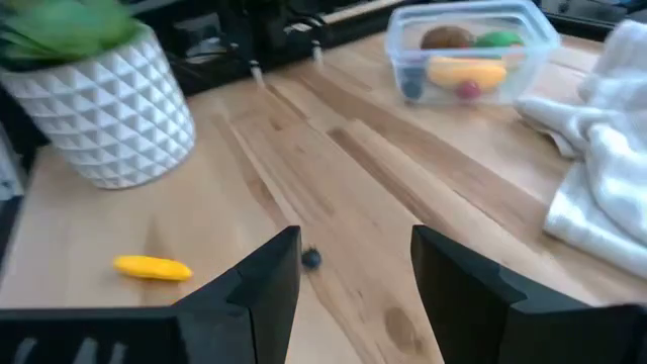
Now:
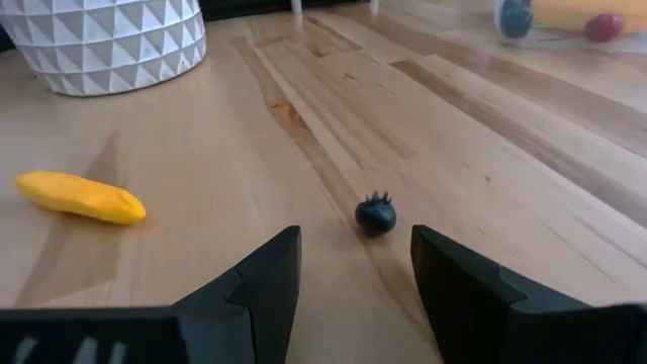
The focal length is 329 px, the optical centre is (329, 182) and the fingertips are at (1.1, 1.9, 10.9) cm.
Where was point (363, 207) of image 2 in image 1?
[303, 255]
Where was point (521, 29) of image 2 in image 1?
[415, 92]
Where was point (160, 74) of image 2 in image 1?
[169, 165]
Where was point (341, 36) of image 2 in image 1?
[292, 106]
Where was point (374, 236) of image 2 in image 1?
[310, 271]
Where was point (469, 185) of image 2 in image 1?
[365, 231]
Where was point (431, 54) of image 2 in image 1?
[356, 119]
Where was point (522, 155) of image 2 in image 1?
[398, 206]
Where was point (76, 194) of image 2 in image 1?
[151, 267]
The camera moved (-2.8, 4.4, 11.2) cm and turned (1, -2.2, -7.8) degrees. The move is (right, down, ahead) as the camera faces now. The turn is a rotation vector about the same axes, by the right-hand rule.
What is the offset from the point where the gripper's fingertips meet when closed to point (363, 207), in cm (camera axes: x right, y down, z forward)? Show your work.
Match in image 1: (303, 255)
Lens distortion: small
With the camera's turn undone = (303, 255) rotated by (-1, 2.2, 7.8) degrees = (306, 257)
Shift in x = 306 - 363 = -57 px
Pixels from centre = 306 - 329 = -23 px
Depth = (focal length * move right - pixels from centre * move ahead) / shift = (329 * (-2.8) - (-23) * 11.2) / (-57) = (-921.2 - (-257.6)) / (-57) = -663.6 / (-57) = 11.6 cm
Right of the camera = (x - centre x) * depth / focal length = (363 - 329) * 11.6 / 329 = 1.2 cm
Down from the camera = (y - centre y) * depth / focal length = (207 - 182) * 11.6 / 329 = 0.9 cm
Offset = (right, down, depth) - fingertips = (1.2, 0.9, 11.6) - (1.1, 1.9, 10.9) = (0.1, -1.0, 0.7) cm
If I closed now, would that point be between the fingertips? maybe
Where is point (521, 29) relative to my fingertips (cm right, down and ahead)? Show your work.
Match in image 1: (415, 92)
Lens distortion: small
With the camera's turn undone = (415, 92) rotated by (-1, 2.2, 7.8) degrees = (439, 111)
Shift in x = 439 - 521 = -82 px
Pixels from centre = 439 - 329 = 110 px
Depth = (focal length * move right - pixels from centre * move ahead) / shift = (329 * (-2.8) - 110 * 11.2) / (-82) = (-921.2 - 1232) / (-82) = -2153.2 / (-82) = 26.3 cm
Right of the camera ~ 15.6 cm
Down from the camera ~ -12.3 cm
Offset = (right, down, depth) - fingertips = (15.6, -12.3, 26.3) - (1.1, 1.9, 10.9) = (14.5, -14.2, 15.4) cm
If I closed now, would that point be between the fingertips? no
